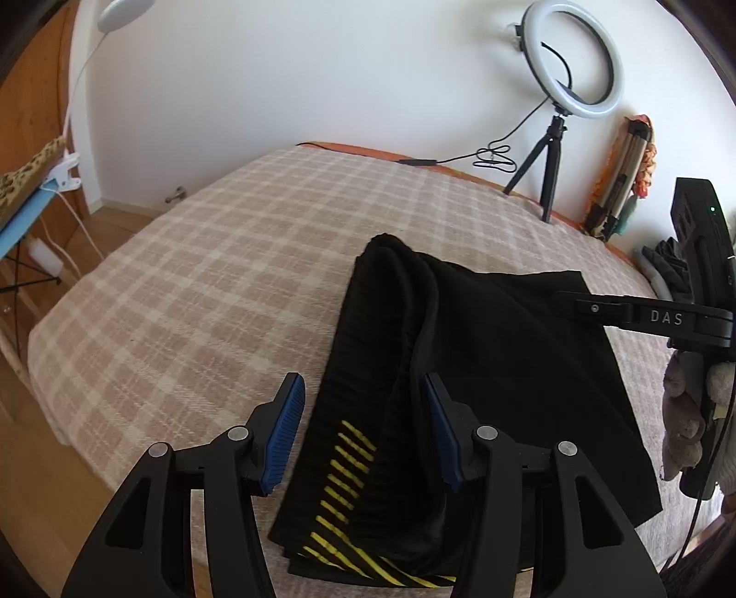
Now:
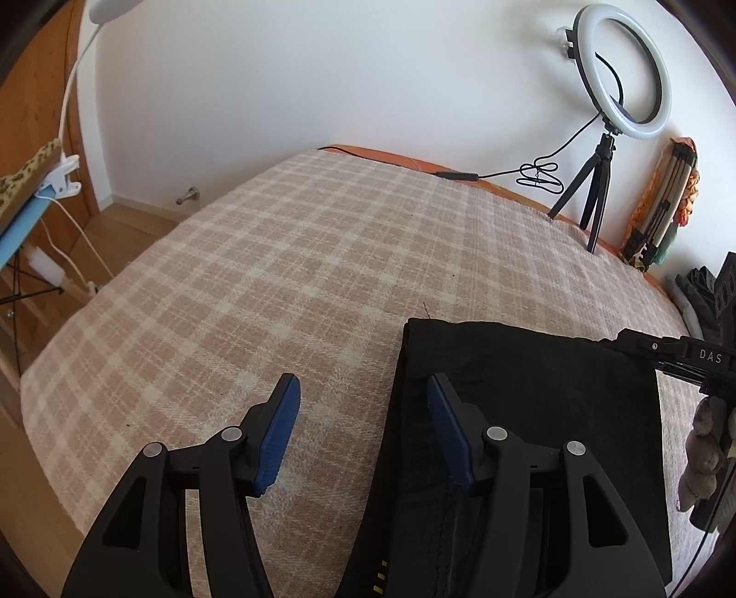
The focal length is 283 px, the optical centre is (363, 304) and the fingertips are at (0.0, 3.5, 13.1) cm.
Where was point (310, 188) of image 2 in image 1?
[286, 175]
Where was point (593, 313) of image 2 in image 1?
[539, 264]
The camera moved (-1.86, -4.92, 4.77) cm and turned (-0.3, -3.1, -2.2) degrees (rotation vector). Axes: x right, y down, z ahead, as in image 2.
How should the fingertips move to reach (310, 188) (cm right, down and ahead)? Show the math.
In image 1: (286, 175)
Lens distortion: too large to triangulate
Depth ≈ 31.8 cm
Right of the camera ≈ -6.4 cm
Down from the camera ≈ -14.0 cm
From the fingertips = (right, down, depth) − fingertips = (-6.4, -14.0, 31.8) − (0.0, 3.5, 13.1) = (-6.4, -17.5, 18.7) cm
Would closing now pinch that exact spot? no
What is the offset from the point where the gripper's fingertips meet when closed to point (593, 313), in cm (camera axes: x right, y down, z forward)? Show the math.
In image 1: (539, 264)
Lens distortion: too large to triangulate
Depth ≈ 22.8 cm
Right of the camera ≈ 24.6 cm
Down from the camera ≈ 0.9 cm
From the fingertips = (right, down, depth) − fingertips = (24.6, 0.9, 22.8) − (0.0, 3.5, 13.1) = (24.6, -2.6, 9.7) cm
Would closing now pinch that exact spot? no
